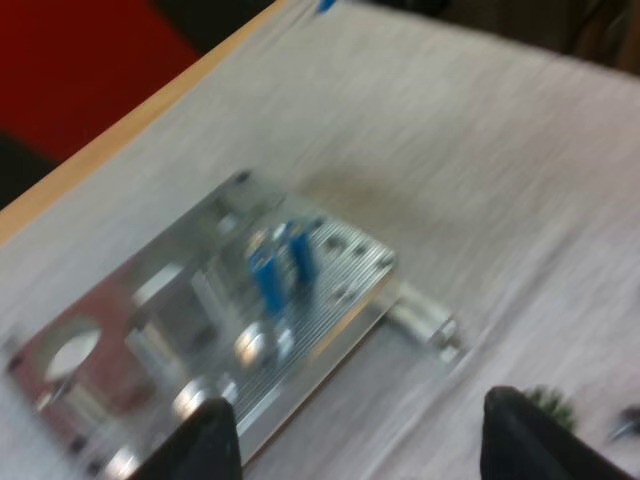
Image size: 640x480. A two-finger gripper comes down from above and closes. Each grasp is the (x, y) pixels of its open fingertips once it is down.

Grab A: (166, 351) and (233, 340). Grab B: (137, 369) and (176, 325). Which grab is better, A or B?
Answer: B

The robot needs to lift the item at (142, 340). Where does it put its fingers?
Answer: [[125, 353], [190, 338]]

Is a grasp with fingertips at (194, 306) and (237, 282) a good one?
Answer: Yes

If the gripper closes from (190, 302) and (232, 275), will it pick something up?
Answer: Yes

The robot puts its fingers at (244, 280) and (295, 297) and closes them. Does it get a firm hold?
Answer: Yes

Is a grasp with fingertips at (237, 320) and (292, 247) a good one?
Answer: No

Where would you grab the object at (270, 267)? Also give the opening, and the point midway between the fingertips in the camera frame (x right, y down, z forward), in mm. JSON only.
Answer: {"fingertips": [[246, 264], [293, 311]], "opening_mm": 58, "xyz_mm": [-44, 25, 422]}

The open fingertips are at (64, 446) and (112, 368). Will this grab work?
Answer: Yes

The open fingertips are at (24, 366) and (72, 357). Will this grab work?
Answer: No

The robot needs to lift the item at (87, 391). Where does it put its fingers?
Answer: [[64, 407], [115, 401]]

